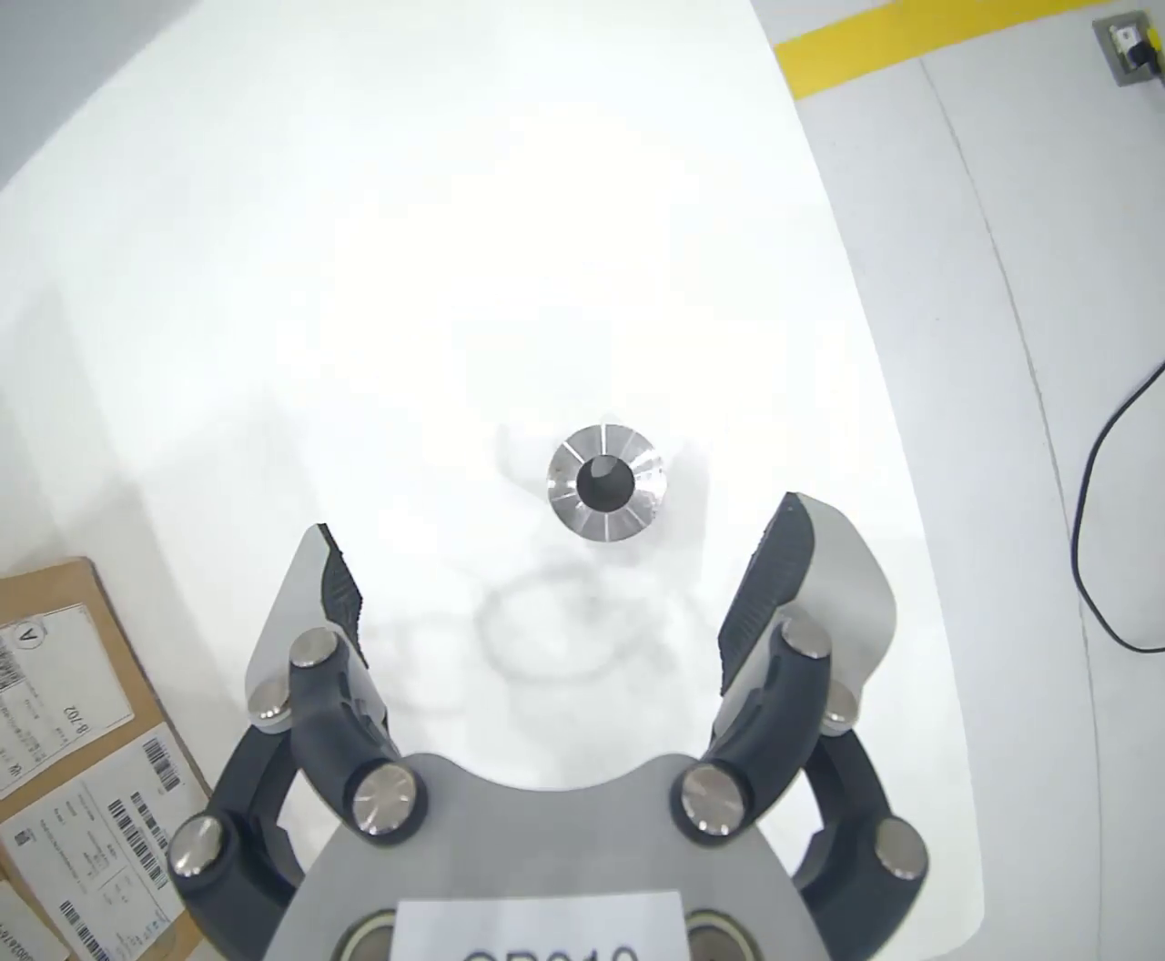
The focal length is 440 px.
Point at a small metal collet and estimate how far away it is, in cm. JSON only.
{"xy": [603, 481], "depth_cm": 13.8}
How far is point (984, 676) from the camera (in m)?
0.76
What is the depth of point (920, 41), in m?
0.66
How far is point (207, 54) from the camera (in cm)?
18.9
